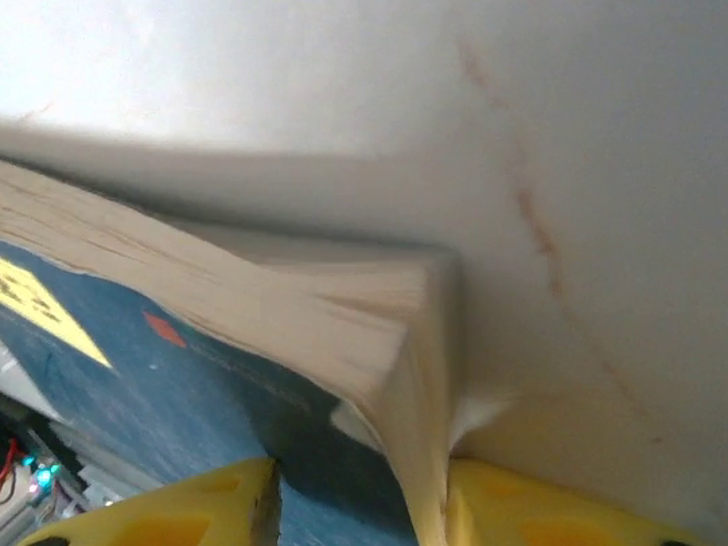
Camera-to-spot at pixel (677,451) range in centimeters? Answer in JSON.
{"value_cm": 6.3}
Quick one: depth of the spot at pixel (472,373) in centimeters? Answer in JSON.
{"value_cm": 7.5}
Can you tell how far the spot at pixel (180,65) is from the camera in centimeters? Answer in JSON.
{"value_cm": 7.1}
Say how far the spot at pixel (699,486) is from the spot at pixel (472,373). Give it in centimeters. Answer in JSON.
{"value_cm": 3.0}
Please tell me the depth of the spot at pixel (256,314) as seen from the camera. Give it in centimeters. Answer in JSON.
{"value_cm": 7.1}
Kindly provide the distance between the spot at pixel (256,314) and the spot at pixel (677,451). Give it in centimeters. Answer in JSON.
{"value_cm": 5.5}
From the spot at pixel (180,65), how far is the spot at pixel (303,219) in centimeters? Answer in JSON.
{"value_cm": 2.6}
